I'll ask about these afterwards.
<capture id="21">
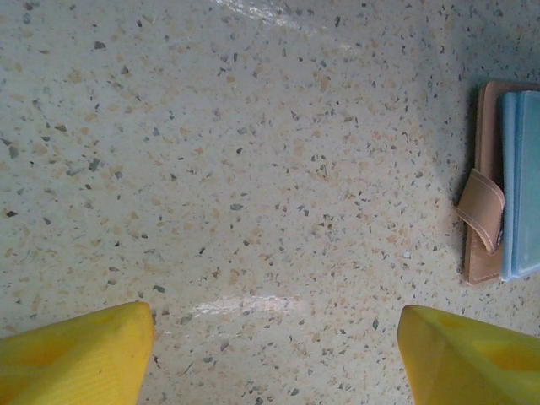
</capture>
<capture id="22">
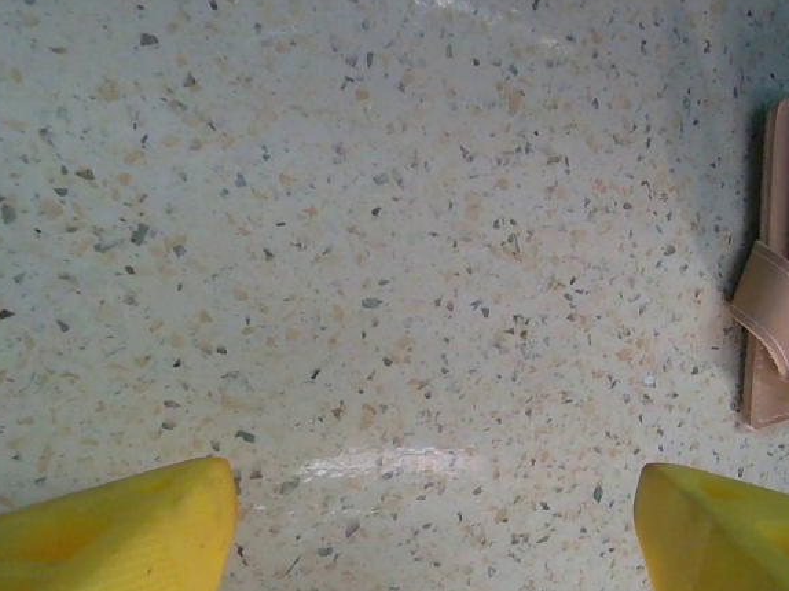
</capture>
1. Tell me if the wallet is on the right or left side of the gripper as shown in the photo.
Right.
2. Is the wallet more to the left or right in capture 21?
Right.
